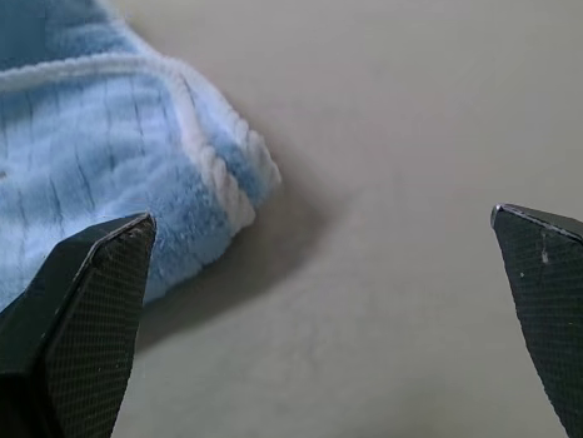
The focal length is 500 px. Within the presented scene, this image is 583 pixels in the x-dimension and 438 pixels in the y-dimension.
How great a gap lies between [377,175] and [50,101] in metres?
0.158

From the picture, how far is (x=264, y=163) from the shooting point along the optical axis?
0.571 feet

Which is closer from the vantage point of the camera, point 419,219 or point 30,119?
point 419,219

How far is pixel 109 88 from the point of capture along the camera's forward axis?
224mm

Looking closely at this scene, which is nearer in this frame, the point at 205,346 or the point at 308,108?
the point at 205,346

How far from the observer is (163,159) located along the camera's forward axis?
0.178m

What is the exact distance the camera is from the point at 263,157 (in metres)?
0.174

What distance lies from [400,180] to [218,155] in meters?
0.064

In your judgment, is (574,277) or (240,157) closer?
(574,277)

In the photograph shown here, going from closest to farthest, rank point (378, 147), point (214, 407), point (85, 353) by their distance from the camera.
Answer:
point (85, 353)
point (214, 407)
point (378, 147)

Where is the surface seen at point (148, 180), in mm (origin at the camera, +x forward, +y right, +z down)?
(173, -51, -14)

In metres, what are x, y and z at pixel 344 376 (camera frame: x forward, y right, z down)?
(0.133, 0.014, 0.042)

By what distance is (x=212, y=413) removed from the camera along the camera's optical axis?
0.135 m

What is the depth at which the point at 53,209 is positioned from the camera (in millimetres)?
186

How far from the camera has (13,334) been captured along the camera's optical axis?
6.0 cm

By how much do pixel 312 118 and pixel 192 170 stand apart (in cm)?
6.6

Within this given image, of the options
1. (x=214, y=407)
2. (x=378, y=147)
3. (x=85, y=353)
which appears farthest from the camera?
(x=378, y=147)

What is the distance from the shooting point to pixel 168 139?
18.6 cm

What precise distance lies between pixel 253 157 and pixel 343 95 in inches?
2.54

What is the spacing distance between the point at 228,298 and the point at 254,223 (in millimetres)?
31

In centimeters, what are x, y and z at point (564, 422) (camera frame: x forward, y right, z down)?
(7.9, 4.2, 3.2)

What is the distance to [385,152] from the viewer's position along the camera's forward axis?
185mm
